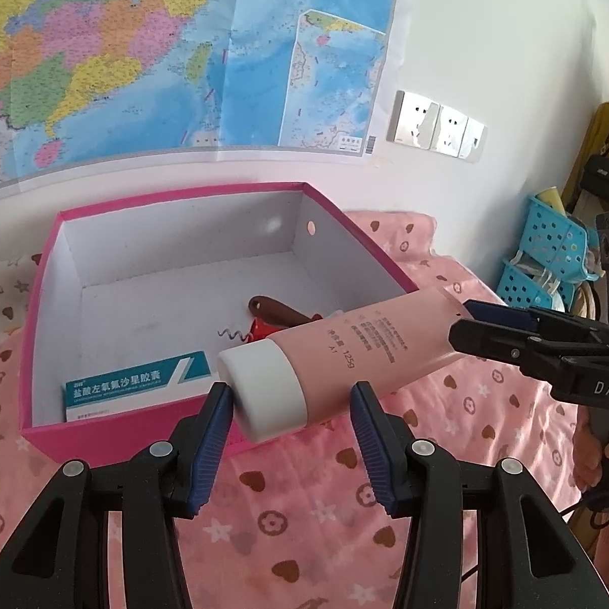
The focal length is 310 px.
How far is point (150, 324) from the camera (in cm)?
29.6
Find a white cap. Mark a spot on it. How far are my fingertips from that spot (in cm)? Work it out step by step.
Where the fingertips would meet: at (291, 390), depth ≈ 13.1 cm
White cap: at (270, 399), depth ≈ 10.9 cm
Ahead = object depth − fingertip depth = 10.9 − 13.1 = -2.2 cm
Right of the fingertips ≈ -0.8 cm
Down from the fingertips ≈ -0.2 cm
Distance = √(ahead² + right² + down²) = √((-2.2)² + (-0.8)² + (-0.2)²) = 2.3 cm
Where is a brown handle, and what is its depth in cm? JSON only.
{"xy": [267, 308], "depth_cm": 31.6}
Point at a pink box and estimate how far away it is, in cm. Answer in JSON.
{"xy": [144, 279], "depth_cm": 34.0}
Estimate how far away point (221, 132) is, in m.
0.303
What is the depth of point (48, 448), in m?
0.118
